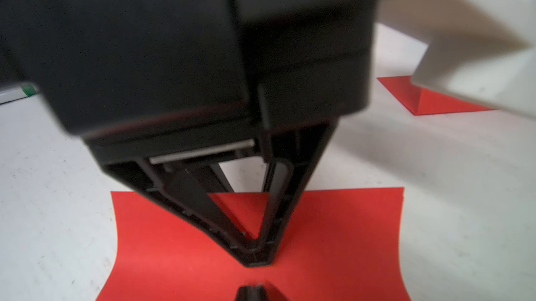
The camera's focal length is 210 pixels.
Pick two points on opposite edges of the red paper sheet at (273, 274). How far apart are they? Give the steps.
Physical span ≈ 14.7 cm
Edge pixels: (111, 273), (401, 276)
Apparent span = √((401 - 111)² + (276 - 273)²) = 290 px
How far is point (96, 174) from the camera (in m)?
0.153
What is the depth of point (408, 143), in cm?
16.9
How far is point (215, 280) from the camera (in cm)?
10.4
